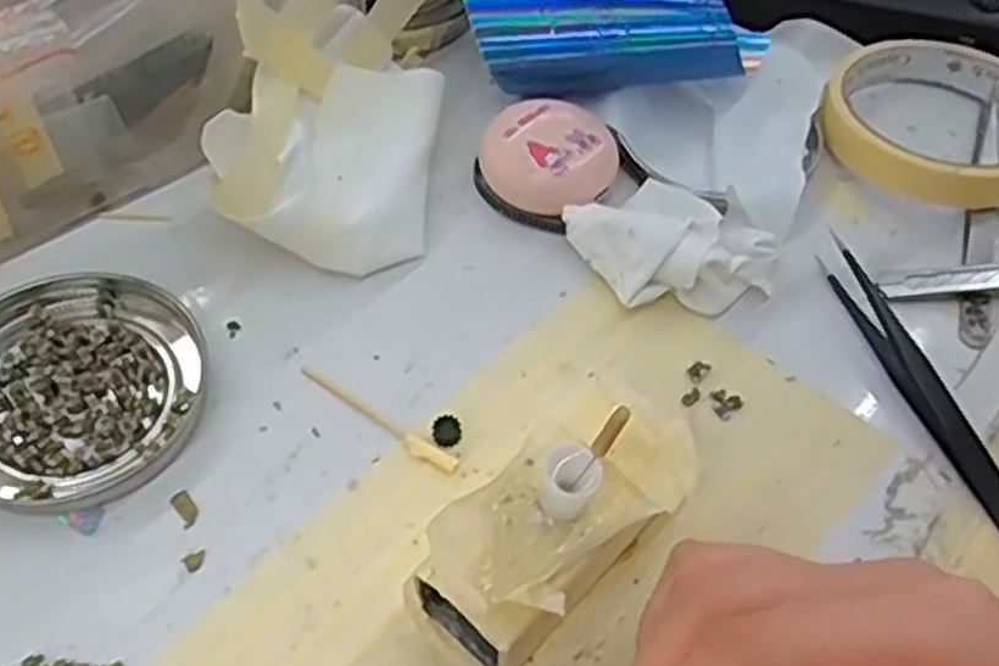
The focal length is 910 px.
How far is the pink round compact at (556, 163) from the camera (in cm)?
32.6
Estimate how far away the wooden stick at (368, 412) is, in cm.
27.5
